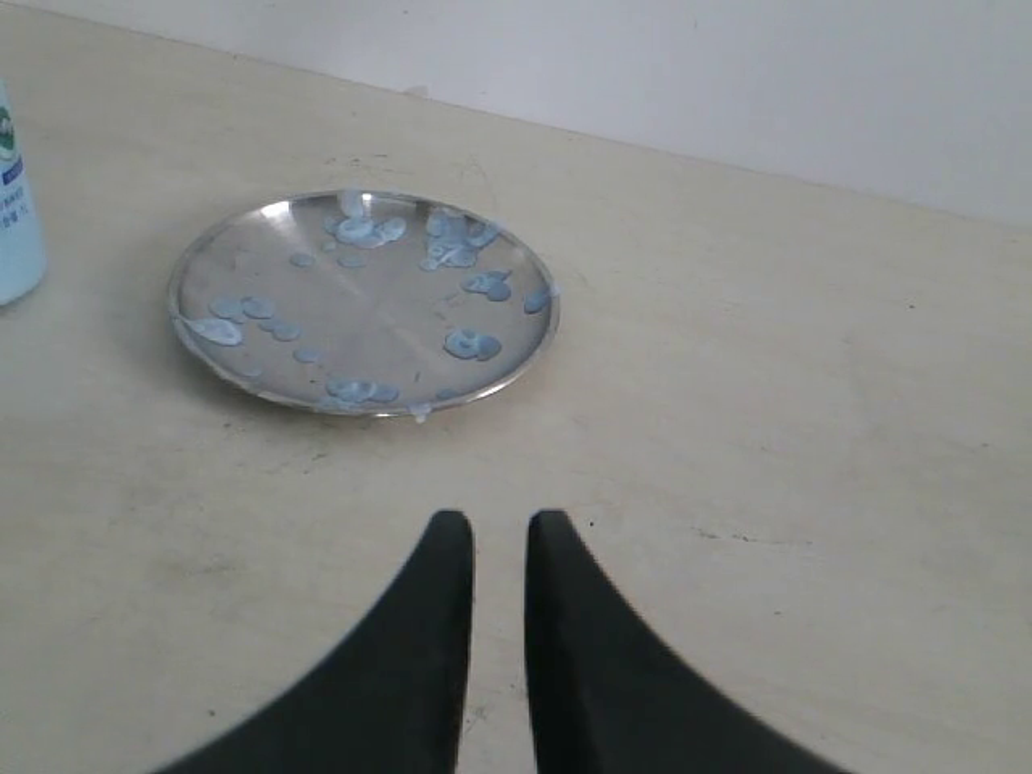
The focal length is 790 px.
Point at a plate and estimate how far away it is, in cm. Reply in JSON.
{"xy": [342, 302], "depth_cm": 43.9}
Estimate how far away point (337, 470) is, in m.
0.344
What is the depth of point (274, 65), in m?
0.700
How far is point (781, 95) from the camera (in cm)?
60.7
